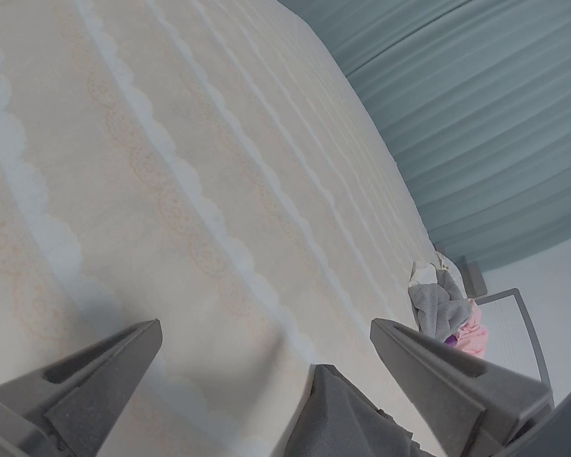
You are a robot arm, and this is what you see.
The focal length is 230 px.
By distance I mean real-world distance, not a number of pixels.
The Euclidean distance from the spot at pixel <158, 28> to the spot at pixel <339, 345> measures 0.319 meters.
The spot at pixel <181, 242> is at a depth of 0.111 meters.
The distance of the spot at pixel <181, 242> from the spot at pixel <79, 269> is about 0.051 meters.
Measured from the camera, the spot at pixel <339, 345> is 0.188 meters away.
